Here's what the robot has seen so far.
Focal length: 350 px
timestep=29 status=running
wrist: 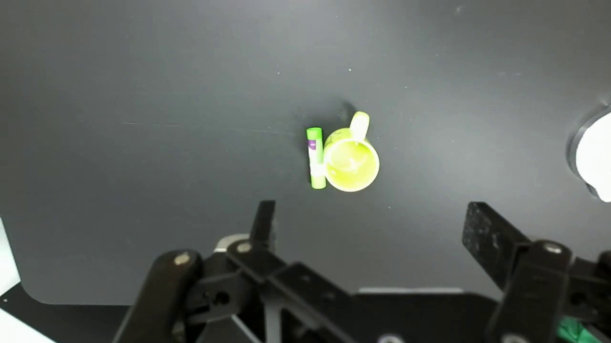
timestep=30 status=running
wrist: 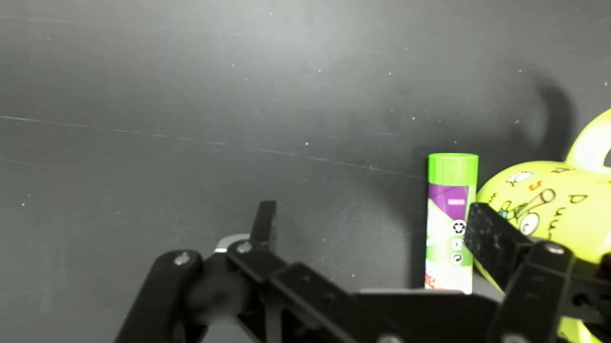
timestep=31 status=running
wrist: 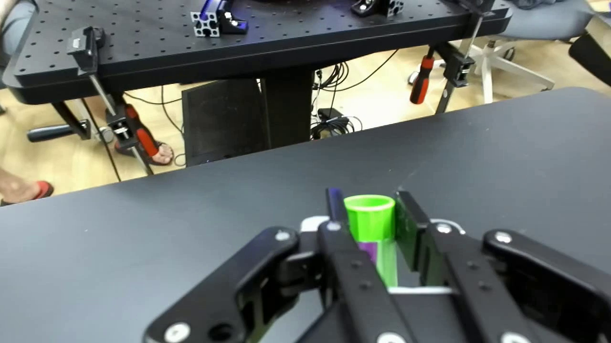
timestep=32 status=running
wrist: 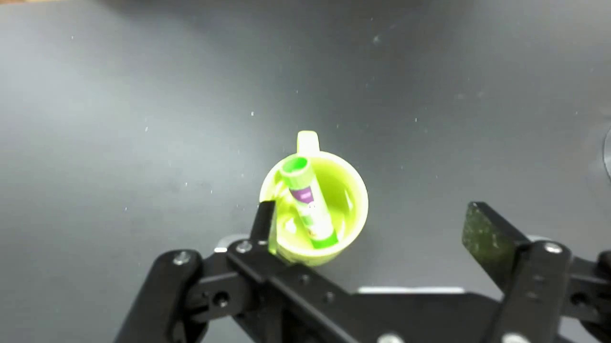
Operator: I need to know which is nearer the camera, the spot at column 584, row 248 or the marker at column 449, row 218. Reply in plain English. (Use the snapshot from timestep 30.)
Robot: Looks like the spot at column 584, row 248.
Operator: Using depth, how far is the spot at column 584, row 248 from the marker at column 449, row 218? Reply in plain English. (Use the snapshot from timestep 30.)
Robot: 70 mm
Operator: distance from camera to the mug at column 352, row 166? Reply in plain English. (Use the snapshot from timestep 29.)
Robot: 630 mm.
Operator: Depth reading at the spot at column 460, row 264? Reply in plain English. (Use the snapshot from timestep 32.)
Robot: Its depth is about 359 mm.
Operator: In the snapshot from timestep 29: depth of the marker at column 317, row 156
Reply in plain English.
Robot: Looks like 617 mm.
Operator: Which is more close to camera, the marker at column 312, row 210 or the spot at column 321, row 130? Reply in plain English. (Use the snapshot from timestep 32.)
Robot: The marker at column 312, row 210, by the look of it.
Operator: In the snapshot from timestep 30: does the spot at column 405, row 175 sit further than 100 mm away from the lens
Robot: Yes
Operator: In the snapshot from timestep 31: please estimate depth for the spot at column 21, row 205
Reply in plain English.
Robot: Estimated at 428 mm.
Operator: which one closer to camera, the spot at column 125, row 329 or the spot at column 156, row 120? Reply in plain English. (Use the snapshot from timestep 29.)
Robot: The spot at column 125, row 329, it seems.
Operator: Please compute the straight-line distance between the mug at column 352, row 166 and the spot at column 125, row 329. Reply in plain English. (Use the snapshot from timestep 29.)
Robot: About 566 mm, straight-line.
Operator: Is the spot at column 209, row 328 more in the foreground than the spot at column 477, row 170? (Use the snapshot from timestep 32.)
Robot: Yes
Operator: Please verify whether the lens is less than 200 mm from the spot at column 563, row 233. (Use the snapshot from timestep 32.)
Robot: No
